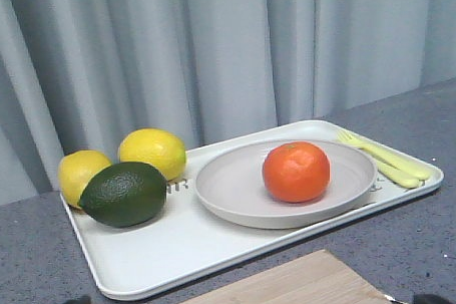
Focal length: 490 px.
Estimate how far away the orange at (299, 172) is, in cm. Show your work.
True size ≈ 6.9 cm
Edge pixels: (262, 172), (329, 172)
Size in the image = 329 - 262 = 67 px
Depth = focal length × true size / size in the image = 490 × 6.9 / 67 = 50.5 cm
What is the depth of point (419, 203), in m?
0.508
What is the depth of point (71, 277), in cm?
44.6
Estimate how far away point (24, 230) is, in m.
0.533
